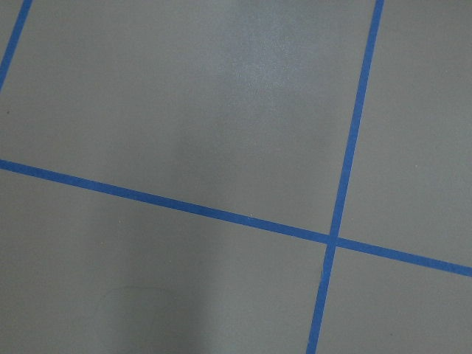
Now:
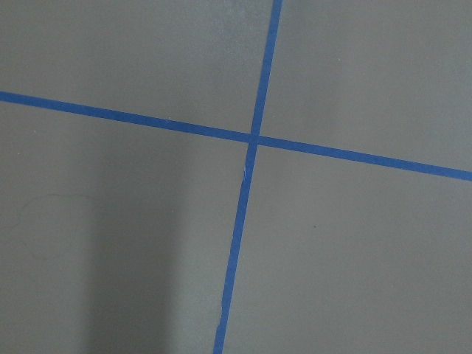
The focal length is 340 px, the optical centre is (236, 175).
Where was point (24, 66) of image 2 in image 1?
[115, 157]
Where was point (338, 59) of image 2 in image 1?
[416, 165]
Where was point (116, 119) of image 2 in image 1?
[199, 213]
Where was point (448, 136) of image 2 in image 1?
out of view
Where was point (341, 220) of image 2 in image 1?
[419, 330]
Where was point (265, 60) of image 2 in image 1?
[345, 163]
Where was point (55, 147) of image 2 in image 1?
[137, 238]
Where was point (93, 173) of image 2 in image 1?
[172, 267]
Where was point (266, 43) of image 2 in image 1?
[347, 147]
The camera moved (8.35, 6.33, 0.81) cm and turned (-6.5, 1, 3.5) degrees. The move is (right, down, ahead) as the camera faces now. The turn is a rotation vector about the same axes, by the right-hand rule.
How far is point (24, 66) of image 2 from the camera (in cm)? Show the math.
In image 1: (115, 157)
Lens distortion: small
Corrected for the turn = (115, 157) rotated by (6.5, -1, -3.5) degrees = (105, 125)
Disparity in x = 105 − 24 = 81 px
Pixels from centre = 105 − 236 = -131 px
Depth = (focal length × move right − pixels from centre × move ahead) ÷ disparity = (340 × 8.35 − (-131) × 0.81) ÷ 81 = (2839 − (-106.11)) ÷ 81 = 2945.11 ÷ 81 = 36.4 cm
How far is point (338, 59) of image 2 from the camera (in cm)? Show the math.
In image 1: (416, 165)
Lens distortion: small
Corrected for the turn = (416, 165) rotated by (6.5, -1, -3.5) degrees = (408, 116)
Disparity in x = 408 − 338 = 70 px
Pixels from centre = 408 − 236 = 172 px
Depth = (focal length × move right − pixels from centre × move ahead) ÷ disparity = (340 × 8.35 − 172 × 0.81) ÷ 70 = (2839 − 139.32) ÷ 70 = 2699.68 ÷ 70 = 38.6 cm
